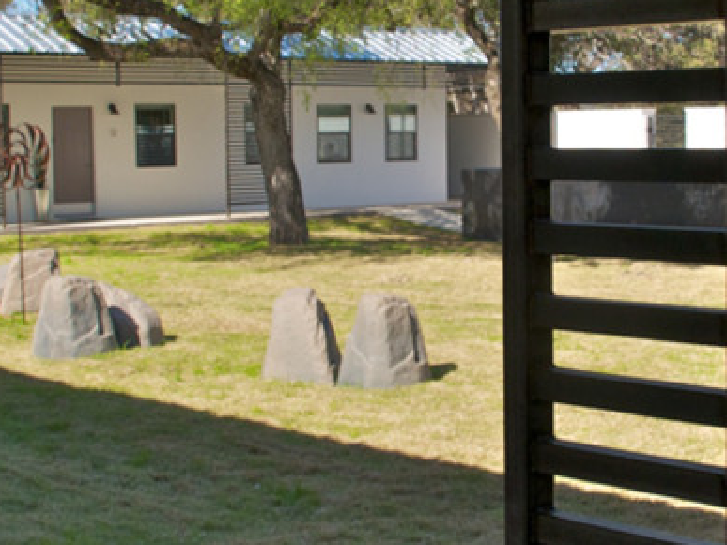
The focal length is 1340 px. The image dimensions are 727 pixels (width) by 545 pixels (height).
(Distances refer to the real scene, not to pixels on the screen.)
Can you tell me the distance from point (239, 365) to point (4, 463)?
11.2 ft

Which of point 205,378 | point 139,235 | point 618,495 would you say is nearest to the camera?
point 618,495

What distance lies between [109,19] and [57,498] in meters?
14.2

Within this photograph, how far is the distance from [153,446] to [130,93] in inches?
750

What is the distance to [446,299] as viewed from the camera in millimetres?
15188

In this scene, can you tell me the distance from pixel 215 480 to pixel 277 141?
47.4 feet

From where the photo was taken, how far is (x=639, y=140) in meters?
26.9

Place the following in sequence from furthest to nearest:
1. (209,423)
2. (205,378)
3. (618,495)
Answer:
1. (205,378)
2. (209,423)
3. (618,495)

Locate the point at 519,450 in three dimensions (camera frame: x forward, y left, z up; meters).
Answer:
(2.00, -0.23, -0.27)

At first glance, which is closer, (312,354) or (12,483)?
(12,483)

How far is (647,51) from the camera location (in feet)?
87.1

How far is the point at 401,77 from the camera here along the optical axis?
2947cm

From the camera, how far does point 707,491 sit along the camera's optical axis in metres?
1.77

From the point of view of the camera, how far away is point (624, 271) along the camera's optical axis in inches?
735

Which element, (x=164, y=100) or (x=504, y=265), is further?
(x=164, y=100)

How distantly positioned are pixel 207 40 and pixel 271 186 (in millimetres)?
2681

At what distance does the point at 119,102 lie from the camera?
26.3 meters

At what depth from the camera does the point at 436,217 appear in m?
27.0

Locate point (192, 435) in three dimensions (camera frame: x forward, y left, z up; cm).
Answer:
(851, 106, -101)

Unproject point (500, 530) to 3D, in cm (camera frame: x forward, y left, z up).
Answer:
(620, -63, -119)

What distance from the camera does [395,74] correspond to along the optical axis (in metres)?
29.1

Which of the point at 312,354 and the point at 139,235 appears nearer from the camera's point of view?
the point at 312,354

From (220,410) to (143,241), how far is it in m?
13.2
